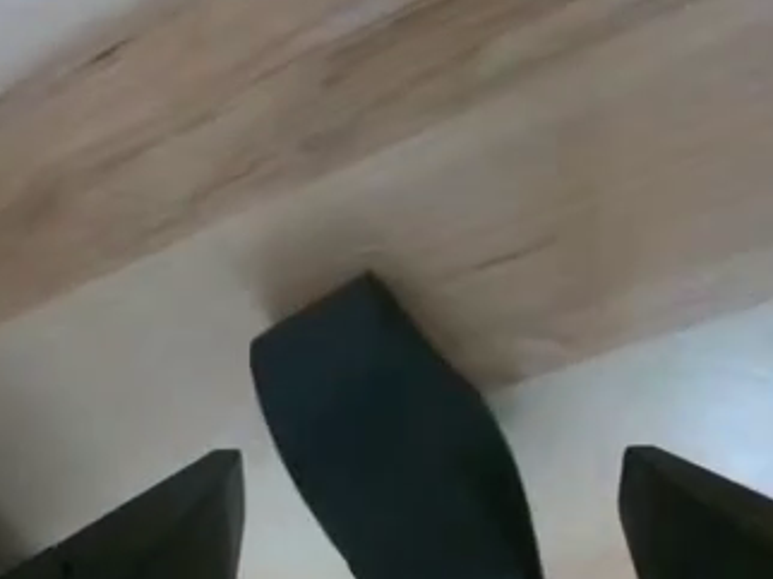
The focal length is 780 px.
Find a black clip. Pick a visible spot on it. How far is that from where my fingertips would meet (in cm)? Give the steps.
Where the fingertips would meet: pixel (442, 482), depth ≈ 11.0 cm
Black clip: pixel (394, 491), depth ≈ 9.6 cm
Forward = object depth − fingertip depth = 9.6 − 11.0 = -1.4 cm
Right of the fingertips ≈ -0.7 cm
Down from the fingertips ≈ -0.1 cm
Distance = √(forward² + right² + down²) = √((-1.4)² + (-0.7)² + (-0.1)²) = 1.6 cm
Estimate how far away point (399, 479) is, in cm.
9.6
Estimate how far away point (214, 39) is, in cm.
8.6
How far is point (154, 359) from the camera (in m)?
0.118
